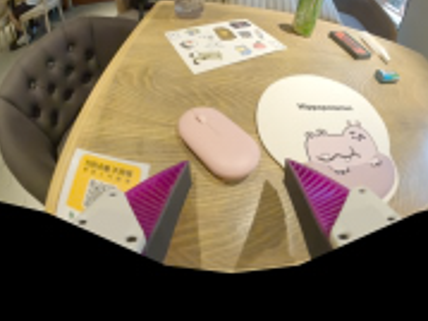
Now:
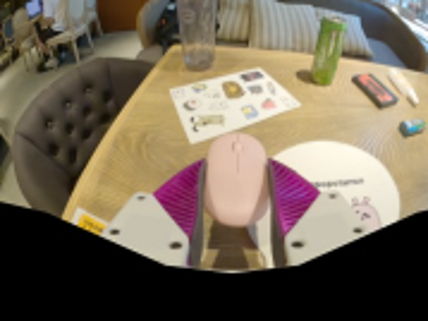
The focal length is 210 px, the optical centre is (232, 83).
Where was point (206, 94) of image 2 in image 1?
[201, 36]
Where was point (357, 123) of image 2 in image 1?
[338, 66]
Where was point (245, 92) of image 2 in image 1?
[236, 36]
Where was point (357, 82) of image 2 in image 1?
[333, 37]
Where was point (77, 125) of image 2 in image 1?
[59, 85]
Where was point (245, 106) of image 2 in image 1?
[238, 46]
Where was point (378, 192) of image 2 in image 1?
[367, 120]
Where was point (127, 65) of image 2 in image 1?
[110, 23]
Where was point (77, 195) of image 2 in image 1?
[75, 137]
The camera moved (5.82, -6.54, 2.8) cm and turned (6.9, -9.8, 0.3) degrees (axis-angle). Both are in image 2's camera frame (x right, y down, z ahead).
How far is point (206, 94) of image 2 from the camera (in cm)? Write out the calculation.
Same point in image 1: (201, 36)
Lens distortion: small
Without the rotation = (201, 36) rotated by (-6.9, 9.8, -0.3) degrees = (237, 62)
Shift in y = 62 − 94 = -32 px
Pixels from centre = 62 − 83 = -21 px
Depth = (focal length × move down − pixels from centre × move ahead) ÷ shift = (210 × (-6.54) − (-21) × 2.8) ÷ (-32) = (-1373.4 − (-58.8)) ÷ (-32) = -1314.6 ÷ (-32) = 41.1 cm
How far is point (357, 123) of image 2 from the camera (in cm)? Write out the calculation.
Same point in image 1: (338, 66)
Lens distortion: too large to triangulate
Depth by eye ≈ 33.8 cm
